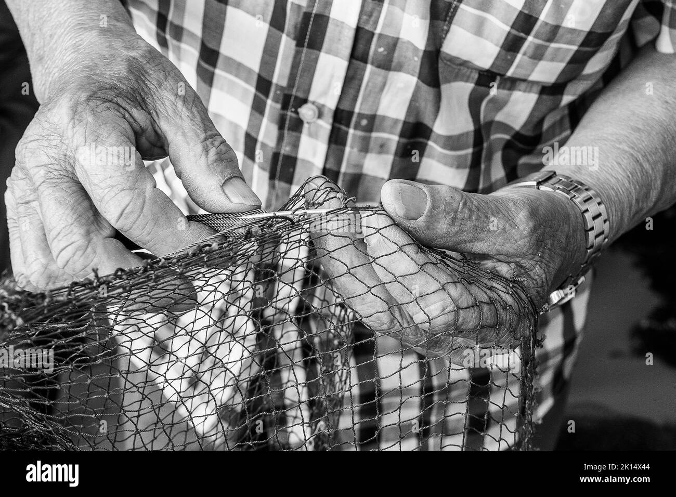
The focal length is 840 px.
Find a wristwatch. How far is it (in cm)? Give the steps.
Position in the image: (590, 224)
Edge pixels: (567, 175), (574, 295)
Size in the image = sqrt((574 - 567)^2 + (295 - 175)^2) = 120 px
Physical size: about 6.2 cm
Depth = focal length * physical size / size in the image = 840 * 6.2 / 120 = 43.4 cm
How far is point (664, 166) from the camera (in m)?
0.470
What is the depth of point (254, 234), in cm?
36.7
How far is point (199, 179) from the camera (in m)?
0.368
